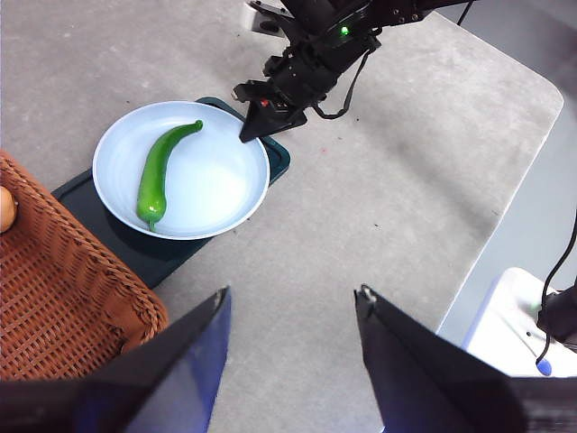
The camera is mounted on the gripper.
> The pepper at <160, 171> within 80 centimeters of the fingers' ends? Answer yes or no.
Yes
